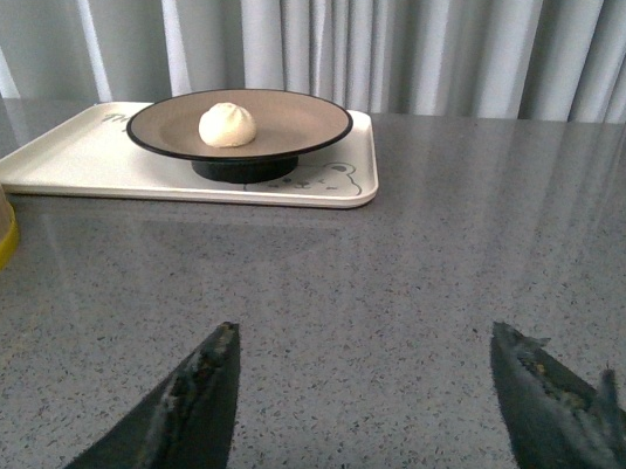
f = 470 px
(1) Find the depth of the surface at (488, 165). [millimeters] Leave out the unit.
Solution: 527
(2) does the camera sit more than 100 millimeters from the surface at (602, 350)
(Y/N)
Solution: Y
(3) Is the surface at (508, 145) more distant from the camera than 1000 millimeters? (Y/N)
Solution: N
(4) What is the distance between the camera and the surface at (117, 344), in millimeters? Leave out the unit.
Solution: 273
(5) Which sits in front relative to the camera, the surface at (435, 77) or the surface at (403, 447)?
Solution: surface at (403, 447)
